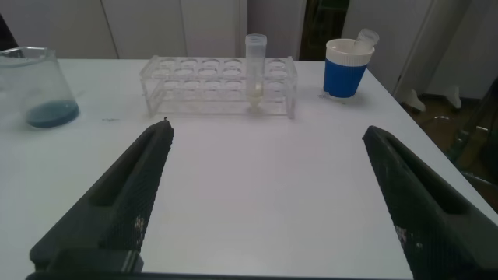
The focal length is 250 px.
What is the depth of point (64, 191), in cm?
29.3
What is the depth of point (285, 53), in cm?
124.0
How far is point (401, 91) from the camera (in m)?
1.595
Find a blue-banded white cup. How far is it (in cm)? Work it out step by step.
Location: (346, 63)
Opposite edges: (330, 95), (353, 39)
Size in the image = √((353 − 330)² + (95 − 39)²) = 61 px
Actual size ≈ 10.2 cm
Distance from the camera = focal length × actual size ÷ size in the image = 250 × 10.2 ÷ 61 = 41.8 cm
